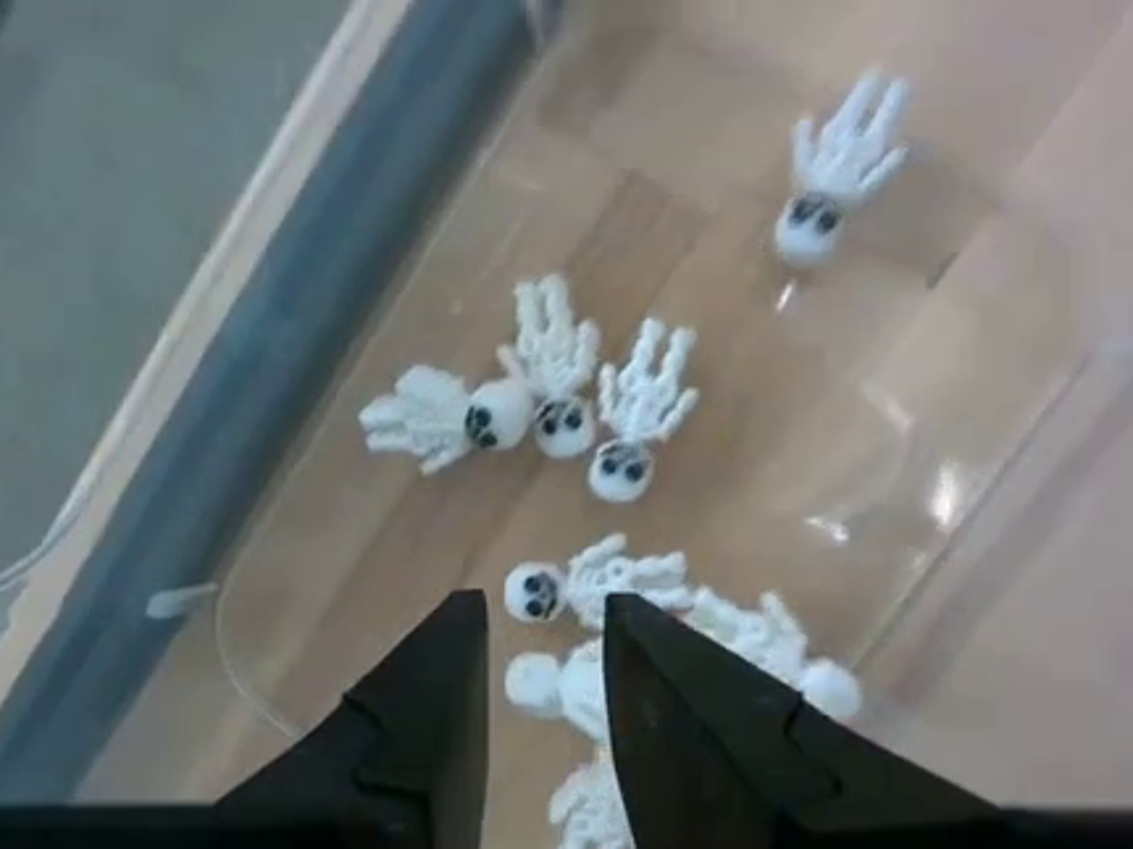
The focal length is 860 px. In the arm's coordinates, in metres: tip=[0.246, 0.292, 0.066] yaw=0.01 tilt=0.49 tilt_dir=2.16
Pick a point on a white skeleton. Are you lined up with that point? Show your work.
White skeleton: pixel (850, 161)
Spot straight below the gripper: (613, 591)
Gap right in the picture ≈ 0.047 m
Gap up in the picture ≈ 0.083 m
Picture right, in the arm's axes = (cos(yaw), sin(yaw)) = (cos(0.01), sin(0.01)) = (1.000, 0.010)
Picture up, in the arm's axes = (-sin(yaw), cos(yaw)) = (-0.010, 1.000)
Move = gap right × picture right + gap up × picture up = 0.047 × (1.000, 0.010) + 0.083 × (-0.010, 1.000) = (0.046, 0.083) m
Target = tip + move = (0.246, 0.292) + (0.046, 0.083) = (0.292, 0.375) m
Length of the move = √(0.046² + 0.083²) = 0.095 m
Lined up (within 0.02 m)? 0.095 ≥ 0.02, so no
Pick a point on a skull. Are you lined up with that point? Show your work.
Skull: pixel (624, 463)
Spot straight below the gripper: (613, 591)
Gap right in the picture ≈ 0.004 m
Gap up in the picture ≈ 0.025 m
Picture right, in the arm's axes = (cos(yaw), sin(yaw)) = (cos(0.01), sin(0.01)) = (1.000, 0.010)
Picture up, in the arm's axes = (-sin(yaw), cos(yaw)) = (-0.010, 1.000)
Move = gap right × picture right + gap up × picture up = 0.004 × (1.000, 0.010) + 0.025 × (-0.010, 1.000) = (0.004, 0.025) m
Target = tip + move = (0.246, 0.292) + (0.004, 0.025) = (0.250, 0.317) m
Length of the move = √(0.004² + 0.025²) = 0.025 m
Lined up (within 0.02 m)? 0.025 ≥ 0.02, so no
